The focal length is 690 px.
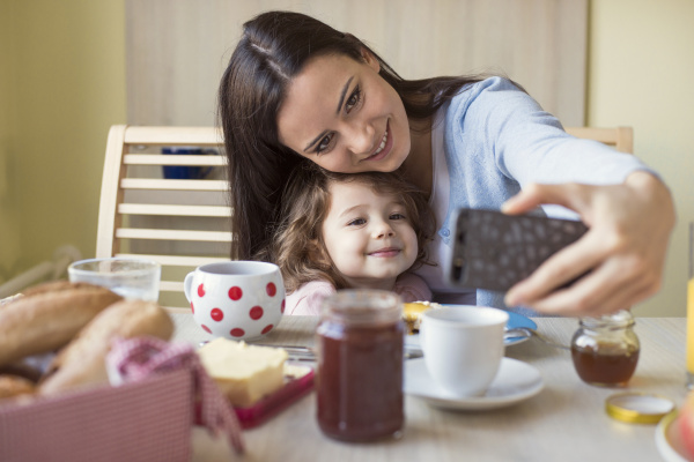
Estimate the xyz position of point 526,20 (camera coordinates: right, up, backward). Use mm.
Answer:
(617, 724, -2354)

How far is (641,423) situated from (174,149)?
1.85 meters

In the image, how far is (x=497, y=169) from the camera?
137 cm

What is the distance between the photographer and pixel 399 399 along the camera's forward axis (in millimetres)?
593

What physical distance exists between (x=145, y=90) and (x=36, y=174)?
1.69 ft

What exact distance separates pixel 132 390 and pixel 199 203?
6.23 ft

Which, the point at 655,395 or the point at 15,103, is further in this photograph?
the point at 15,103

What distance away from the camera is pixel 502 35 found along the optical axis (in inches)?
93.0

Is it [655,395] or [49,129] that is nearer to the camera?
[655,395]

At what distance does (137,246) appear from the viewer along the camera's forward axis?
2.50 meters

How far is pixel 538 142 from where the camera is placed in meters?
0.98

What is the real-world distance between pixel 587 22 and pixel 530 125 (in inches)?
58.8

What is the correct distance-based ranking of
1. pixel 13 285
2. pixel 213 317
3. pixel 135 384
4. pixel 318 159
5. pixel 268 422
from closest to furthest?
pixel 135 384 → pixel 268 422 → pixel 213 317 → pixel 318 159 → pixel 13 285

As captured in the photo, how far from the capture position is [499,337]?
662 mm

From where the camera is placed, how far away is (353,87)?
1259 millimetres

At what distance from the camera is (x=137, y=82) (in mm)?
2426

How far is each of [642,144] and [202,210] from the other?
59.3 inches

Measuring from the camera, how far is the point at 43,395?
0.50 meters

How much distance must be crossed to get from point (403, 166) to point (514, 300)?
98 cm

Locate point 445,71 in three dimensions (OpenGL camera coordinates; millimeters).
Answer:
(345, 559, -2393)

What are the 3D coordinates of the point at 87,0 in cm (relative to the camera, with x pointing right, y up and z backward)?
(-91, 81, -240)

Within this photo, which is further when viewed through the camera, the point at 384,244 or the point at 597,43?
the point at 597,43

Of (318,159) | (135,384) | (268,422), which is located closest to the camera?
(135,384)
